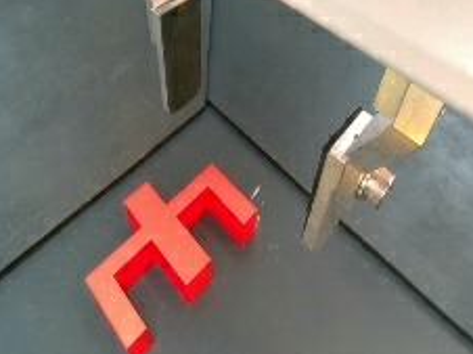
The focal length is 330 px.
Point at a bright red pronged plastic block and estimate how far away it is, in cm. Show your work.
Position in the image: (162, 235)
Edges: (130, 223), (202, 290)
Apparent size = √((202 − 130)² + (290 − 223)²) = 98 px
True size ≈ 9.7 cm
Distance from the camera = focal length × true size ÷ apparent size = 330 × 9.7 ÷ 98 = 32.7 cm
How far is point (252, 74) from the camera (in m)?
0.408
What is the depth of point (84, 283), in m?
0.323
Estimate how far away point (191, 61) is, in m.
0.169
